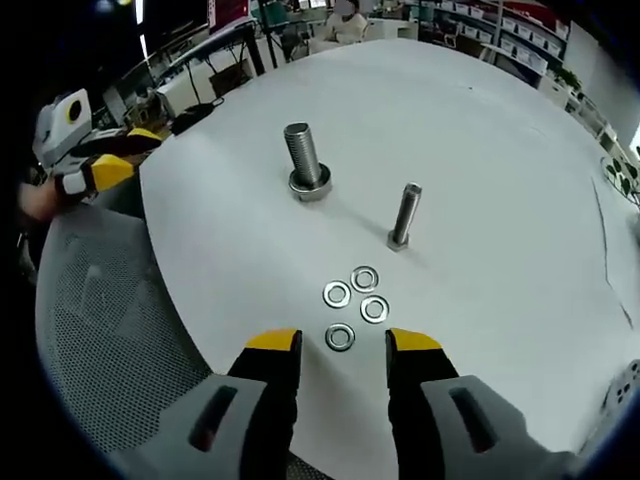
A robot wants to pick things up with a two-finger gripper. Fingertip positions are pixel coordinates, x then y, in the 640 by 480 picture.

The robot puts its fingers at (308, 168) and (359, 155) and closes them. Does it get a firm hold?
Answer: No

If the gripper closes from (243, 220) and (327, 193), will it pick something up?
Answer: No

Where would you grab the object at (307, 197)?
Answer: [[281, 168], [330, 154]]

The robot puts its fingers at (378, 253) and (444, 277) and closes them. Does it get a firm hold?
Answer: No

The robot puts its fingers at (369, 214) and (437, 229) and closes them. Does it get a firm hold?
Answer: Yes

